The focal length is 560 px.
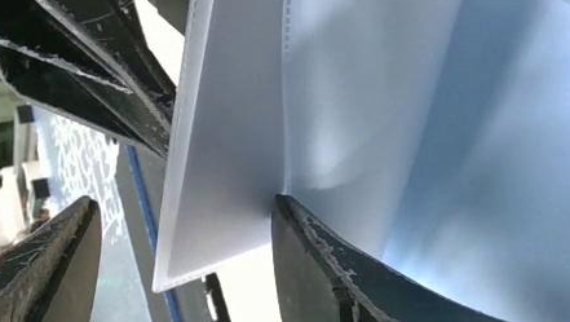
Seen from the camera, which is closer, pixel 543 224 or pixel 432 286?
pixel 543 224

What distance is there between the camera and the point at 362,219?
14.8 centimetres

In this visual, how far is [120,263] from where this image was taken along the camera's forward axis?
1.503 ft

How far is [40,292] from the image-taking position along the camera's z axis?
8.6 cm

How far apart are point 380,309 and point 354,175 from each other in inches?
2.38

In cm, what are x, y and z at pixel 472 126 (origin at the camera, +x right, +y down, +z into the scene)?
(3.9, -0.8, 12.4)

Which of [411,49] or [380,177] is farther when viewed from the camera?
[380,177]

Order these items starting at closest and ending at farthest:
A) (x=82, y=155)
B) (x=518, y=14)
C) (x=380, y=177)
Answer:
1. (x=518, y=14)
2. (x=380, y=177)
3. (x=82, y=155)

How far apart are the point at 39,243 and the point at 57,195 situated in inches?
26.45

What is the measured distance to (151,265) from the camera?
375 millimetres

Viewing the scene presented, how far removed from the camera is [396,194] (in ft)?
0.483

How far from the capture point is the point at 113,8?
0.410ft

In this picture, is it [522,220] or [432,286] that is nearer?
[522,220]

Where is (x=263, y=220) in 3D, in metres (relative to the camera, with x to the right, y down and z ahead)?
(-0.006, 0.015, 0.145)

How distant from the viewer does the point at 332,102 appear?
123mm

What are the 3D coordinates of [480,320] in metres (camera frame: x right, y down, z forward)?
(0.024, 0.020, 0.076)

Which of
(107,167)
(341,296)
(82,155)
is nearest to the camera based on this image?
(341,296)

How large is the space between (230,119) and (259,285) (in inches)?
5.95

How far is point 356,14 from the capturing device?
0.363 ft

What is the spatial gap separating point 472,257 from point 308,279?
44 mm

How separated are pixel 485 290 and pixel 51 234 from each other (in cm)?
9.2

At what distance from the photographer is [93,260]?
133mm

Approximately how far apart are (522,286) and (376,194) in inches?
1.49
